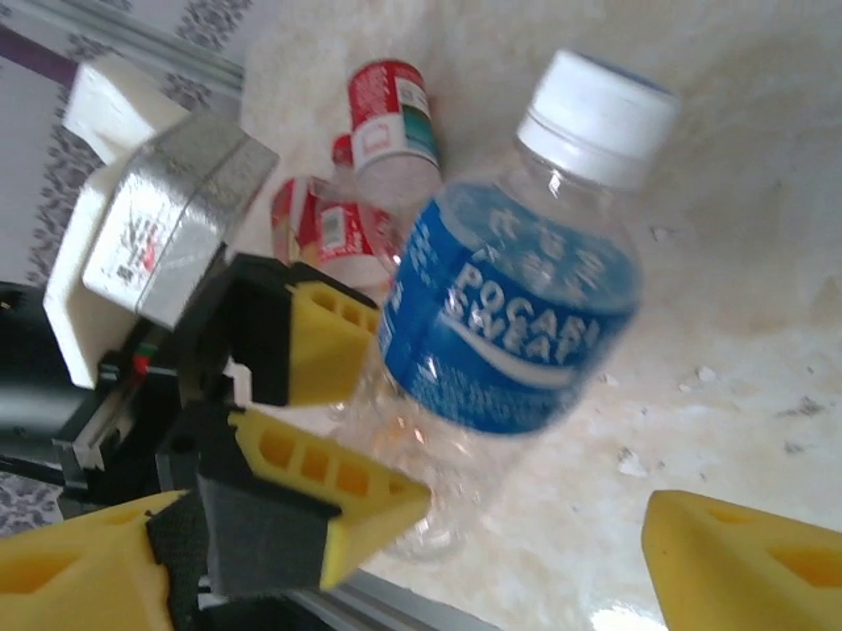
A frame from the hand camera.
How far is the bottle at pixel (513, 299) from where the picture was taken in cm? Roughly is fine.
about 12 centimetres

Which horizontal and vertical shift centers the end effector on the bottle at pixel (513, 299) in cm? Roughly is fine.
2 centimetres right and 3 centimetres up

